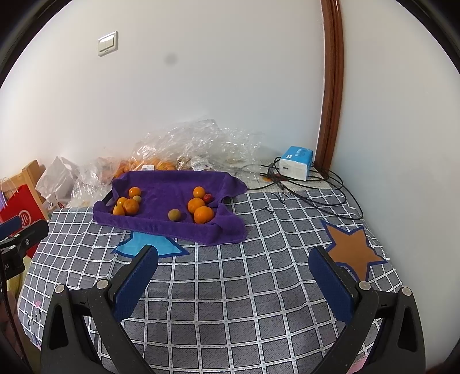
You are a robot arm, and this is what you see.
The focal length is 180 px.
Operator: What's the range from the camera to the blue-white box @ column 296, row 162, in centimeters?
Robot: 49.7 cm
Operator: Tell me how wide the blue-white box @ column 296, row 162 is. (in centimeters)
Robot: 9.3 cm
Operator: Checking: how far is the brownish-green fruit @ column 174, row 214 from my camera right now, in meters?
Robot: 0.365 m
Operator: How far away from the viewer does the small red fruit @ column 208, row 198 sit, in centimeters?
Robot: 41.6 cm
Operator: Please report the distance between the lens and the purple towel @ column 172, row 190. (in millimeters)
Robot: 468 mm
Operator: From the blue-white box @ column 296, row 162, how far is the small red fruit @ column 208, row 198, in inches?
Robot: 11.0 in
